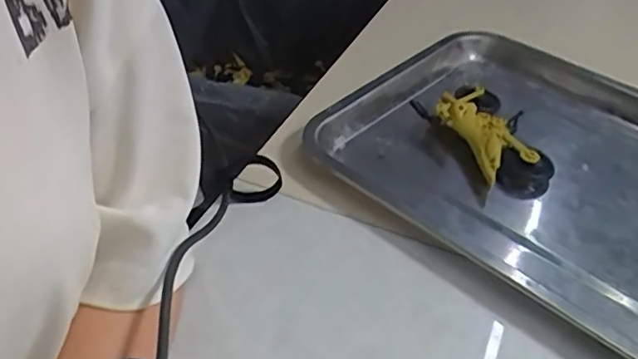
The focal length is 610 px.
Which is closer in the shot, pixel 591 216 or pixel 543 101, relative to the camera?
pixel 591 216

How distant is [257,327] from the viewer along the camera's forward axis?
36.0cm

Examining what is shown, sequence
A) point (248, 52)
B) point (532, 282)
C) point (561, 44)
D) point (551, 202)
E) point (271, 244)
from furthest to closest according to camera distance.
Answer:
point (248, 52) > point (561, 44) > point (551, 202) > point (271, 244) > point (532, 282)

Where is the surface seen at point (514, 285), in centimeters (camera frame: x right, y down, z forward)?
(11.8, 6.4, 37.2)

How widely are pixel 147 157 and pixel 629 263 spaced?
311mm

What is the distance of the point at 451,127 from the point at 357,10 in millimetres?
446

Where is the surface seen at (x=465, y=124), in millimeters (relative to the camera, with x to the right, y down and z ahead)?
(112, -42, 471)

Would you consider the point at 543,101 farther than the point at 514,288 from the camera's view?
Yes

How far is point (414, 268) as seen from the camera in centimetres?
39.5

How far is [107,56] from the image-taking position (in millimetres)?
265

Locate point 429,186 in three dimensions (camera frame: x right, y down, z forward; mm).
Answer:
(82, 5, 453)

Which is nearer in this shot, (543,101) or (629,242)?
(629,242)

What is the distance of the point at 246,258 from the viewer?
0.39m

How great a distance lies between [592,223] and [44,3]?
0.38 metres

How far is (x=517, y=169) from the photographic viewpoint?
0.46 meters

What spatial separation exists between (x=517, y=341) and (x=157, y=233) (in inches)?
8.46

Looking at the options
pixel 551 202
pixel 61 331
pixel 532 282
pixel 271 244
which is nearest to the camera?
pixel 61 331

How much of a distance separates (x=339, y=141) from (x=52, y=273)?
283 millimetres

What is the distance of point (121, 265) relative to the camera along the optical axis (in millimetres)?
288

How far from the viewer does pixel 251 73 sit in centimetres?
100.5

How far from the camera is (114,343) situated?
0.28 meters

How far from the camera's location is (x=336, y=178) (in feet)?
1.44

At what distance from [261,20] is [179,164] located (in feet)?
2.43
